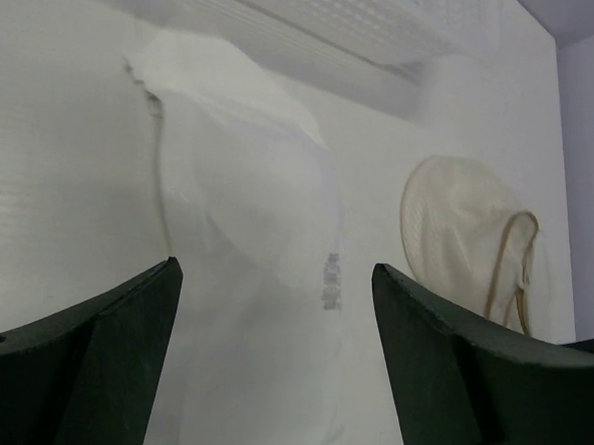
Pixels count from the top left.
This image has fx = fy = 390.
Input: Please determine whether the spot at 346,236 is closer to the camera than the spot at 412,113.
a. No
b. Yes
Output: b. Yes
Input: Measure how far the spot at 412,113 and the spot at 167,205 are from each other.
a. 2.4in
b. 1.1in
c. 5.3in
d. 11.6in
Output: d. 11.6in
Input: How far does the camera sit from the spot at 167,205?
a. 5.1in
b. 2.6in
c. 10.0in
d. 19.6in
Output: c. 10.0in
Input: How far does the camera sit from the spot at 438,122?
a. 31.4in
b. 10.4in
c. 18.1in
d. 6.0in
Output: c. 18.1in
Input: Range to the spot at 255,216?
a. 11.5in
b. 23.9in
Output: a. 11.5in
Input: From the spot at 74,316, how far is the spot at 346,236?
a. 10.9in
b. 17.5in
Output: a. 10.9in
